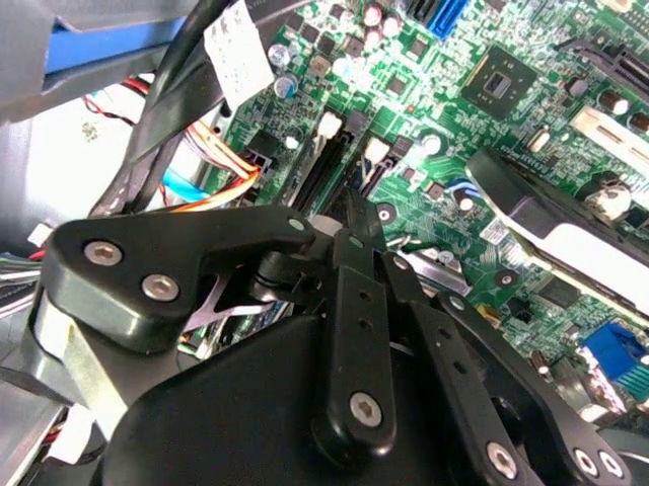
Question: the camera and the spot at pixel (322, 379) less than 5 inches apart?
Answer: Yes

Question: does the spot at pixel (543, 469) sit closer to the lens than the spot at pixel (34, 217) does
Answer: Yes

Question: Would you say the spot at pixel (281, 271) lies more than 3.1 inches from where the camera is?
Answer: Yes

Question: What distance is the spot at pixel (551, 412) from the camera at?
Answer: 3.6 inches

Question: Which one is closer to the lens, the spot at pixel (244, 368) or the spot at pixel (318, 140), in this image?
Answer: The spot at pixel (244, 368)

